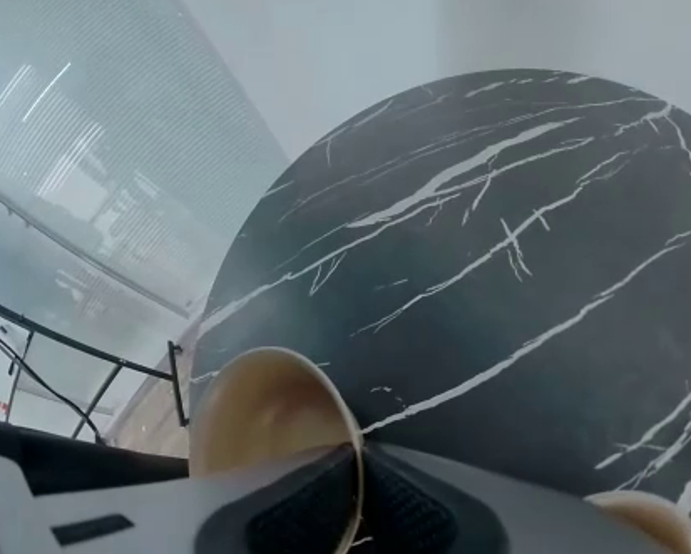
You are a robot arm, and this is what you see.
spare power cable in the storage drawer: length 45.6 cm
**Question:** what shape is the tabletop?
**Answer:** The tabletop is round.

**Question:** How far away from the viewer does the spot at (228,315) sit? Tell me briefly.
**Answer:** The z-distance from the camera to the spot at (228,315) is 9.7 in.

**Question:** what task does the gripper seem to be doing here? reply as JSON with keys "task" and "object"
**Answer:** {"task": "grasping or moving a cup-like container at the table", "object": "tan cup or bowl"}

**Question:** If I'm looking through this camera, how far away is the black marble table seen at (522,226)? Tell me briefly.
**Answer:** The black marble table seen at (522,226) is at a depth of 6.7 in.

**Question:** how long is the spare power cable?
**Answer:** 45.6 cm

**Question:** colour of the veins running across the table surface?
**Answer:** white / light grey

